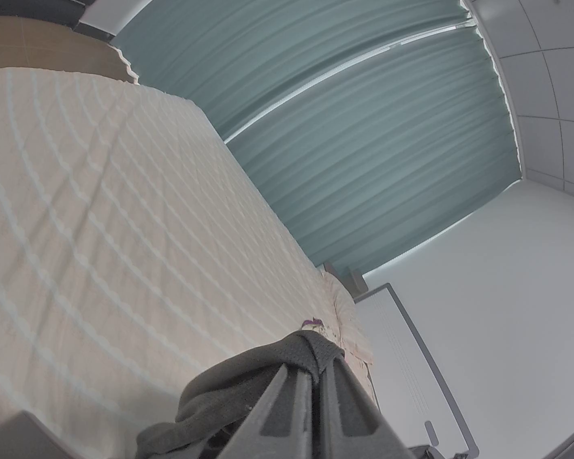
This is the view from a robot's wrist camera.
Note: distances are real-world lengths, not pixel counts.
**Please determine how far apart the spot at pixel (506, 232) and the spot at pixel (236, 129) are.**
2.5m

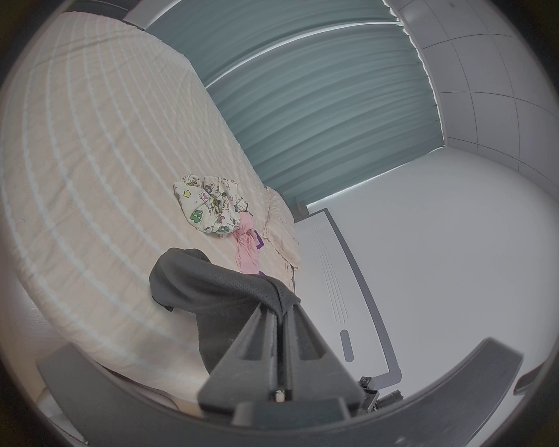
**Please determine how far apart the spot at pixel (237, 130) and the spot at pixel (349, 197) are.**
1.4m

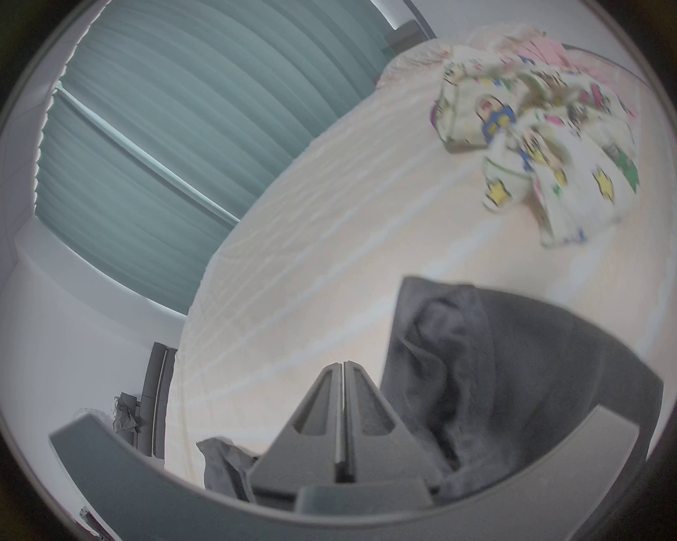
**Please determine how far apart the spot at pixel (369, 328) and the spot at pixel (184, 335) are.**
1.0m

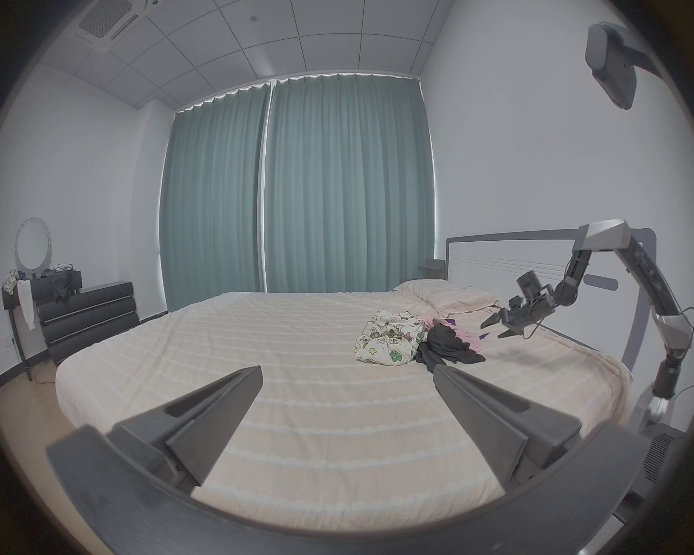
**Please determine how far apart the spot at pixel (245, 314) and the spot at pixel (475, 146) are.**
1.9m

